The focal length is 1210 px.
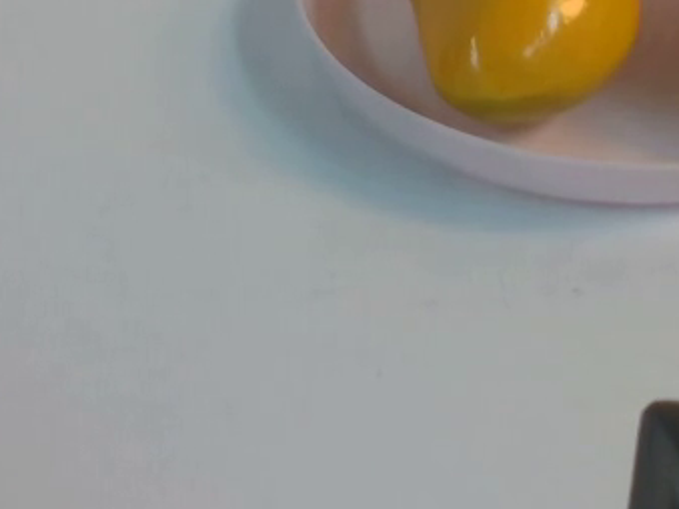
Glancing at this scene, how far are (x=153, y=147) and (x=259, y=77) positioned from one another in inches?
1.75

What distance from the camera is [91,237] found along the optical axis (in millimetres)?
320

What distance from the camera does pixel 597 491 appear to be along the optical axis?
26.2cm

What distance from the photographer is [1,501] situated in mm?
260

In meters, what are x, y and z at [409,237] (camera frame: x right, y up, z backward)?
(0.018, 0.005, -0.319)

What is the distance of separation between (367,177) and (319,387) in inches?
3.01

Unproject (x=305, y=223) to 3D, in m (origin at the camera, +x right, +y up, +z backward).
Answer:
(-0.009, 0.008, -0.323)

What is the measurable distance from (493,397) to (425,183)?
0.077 m

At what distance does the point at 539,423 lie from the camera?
0.275 meters

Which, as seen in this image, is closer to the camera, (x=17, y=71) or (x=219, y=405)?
(x=219, y=405)

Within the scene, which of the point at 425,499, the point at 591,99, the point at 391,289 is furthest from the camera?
the point at 591,99

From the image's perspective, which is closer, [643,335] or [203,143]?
[643,335]

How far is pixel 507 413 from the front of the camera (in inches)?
10.91

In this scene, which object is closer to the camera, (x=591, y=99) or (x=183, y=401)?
(x=183, y=401)

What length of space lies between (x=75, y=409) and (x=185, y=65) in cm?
13.9

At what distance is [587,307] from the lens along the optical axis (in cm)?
30.1

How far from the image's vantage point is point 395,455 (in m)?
0.269

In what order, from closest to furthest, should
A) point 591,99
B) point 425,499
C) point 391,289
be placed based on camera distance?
1. point 425,499
2. point 391,289
3. point 591,99

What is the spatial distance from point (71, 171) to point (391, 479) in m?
0.137

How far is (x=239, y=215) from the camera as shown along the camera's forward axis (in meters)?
0.326

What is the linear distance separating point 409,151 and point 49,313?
4.42 inches

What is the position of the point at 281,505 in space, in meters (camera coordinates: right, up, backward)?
(-0.012, -0.054, -0.259)

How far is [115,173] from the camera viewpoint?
13.37 inches
